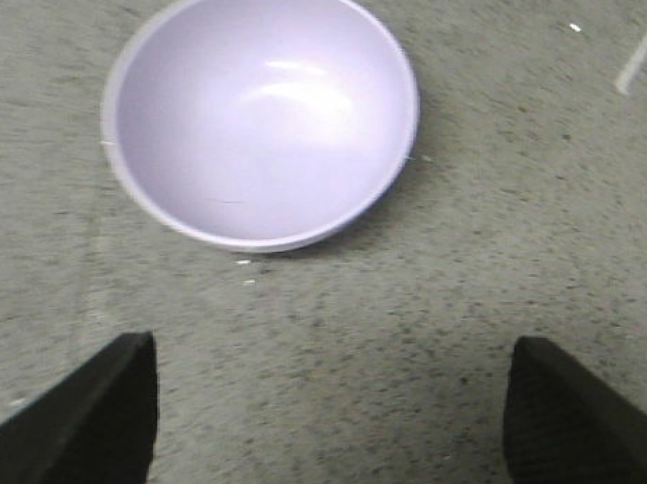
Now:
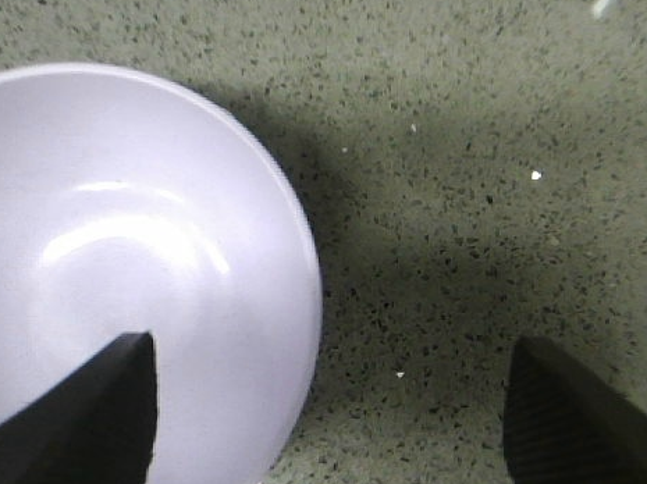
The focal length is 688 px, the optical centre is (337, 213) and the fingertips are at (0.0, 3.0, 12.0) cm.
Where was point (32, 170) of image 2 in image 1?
[252, 50]
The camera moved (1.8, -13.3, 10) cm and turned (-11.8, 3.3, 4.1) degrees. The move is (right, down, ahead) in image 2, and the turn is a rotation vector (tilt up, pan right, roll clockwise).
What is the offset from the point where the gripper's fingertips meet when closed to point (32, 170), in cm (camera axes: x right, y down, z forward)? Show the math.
In image 1: (252, 50)
Lens distortion: small
With the camera's turn undone = (252, 50) rotated by (11.8, -3.3, -4.1) degrees = (186, -103)
Disparity in y = -103 - 170 = -273 px
Pixels from centre = -103 - 213 = -316 px
Depth = (focal length × move down - pixels from centre × move ahead) / disparity = (688 × (-13.3) - (-316) × 10) / (-273) = (-9150.4 - (-3160)) / (-273) = -5990.4 / (-273) = 21.9 cm
Right of the camera = (x - centre x) × depth / focal length = (32 - 337) × 21.9 / 688 = -9.7 cm
Down from the camera = (y - centre y) × depth / focal length = (170 - 213) × 21.9 / 688 = -1.4 cm
Offset = (right, down, depth) - fingertips = (-9.7, -1.4, 21.9) - (0.0, 3.0, 12.0) = (-9.7, -4.4, 9.9) cm
Between the fingers? no
